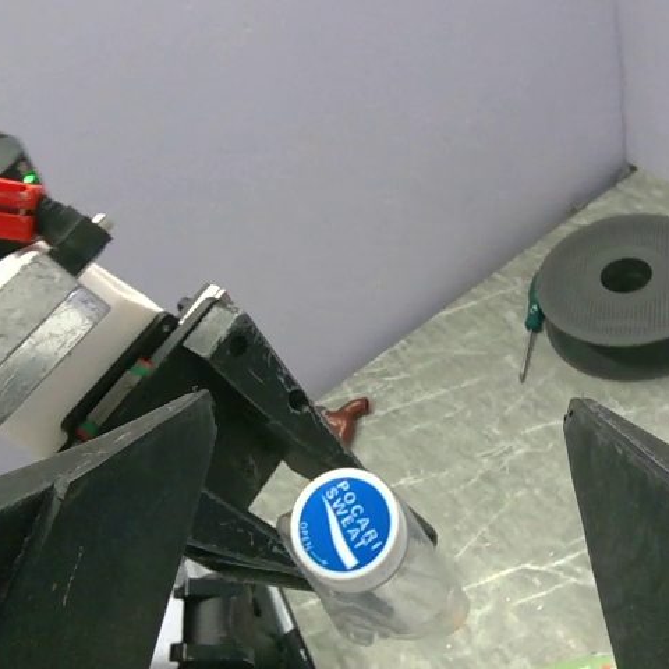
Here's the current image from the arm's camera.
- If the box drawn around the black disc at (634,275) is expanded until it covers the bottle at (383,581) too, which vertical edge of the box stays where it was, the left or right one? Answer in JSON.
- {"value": "right"}
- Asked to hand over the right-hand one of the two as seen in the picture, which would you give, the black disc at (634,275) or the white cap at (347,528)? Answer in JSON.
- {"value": "the black disc"}
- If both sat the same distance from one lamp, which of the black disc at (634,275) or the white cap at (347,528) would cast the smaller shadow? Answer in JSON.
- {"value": "the white cap"}
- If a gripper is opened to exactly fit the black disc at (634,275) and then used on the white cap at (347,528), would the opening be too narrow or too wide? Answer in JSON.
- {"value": "too wide"}
